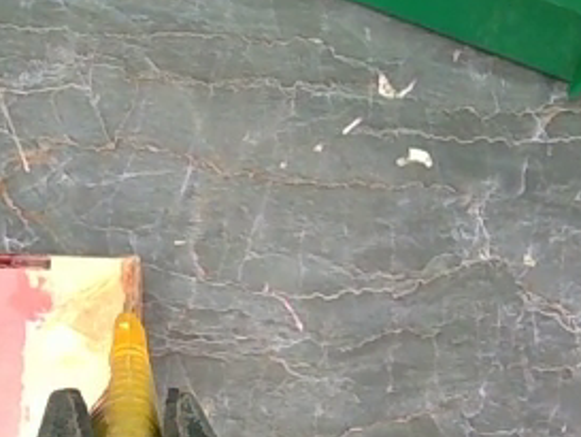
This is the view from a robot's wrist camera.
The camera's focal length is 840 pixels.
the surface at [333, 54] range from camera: 0.28 meters
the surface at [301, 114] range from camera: 0.27 meters
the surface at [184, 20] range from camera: 0.28 meters
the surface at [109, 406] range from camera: 0.14 meters
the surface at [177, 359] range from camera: 0.24 meters
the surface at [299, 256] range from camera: 0.26 meters
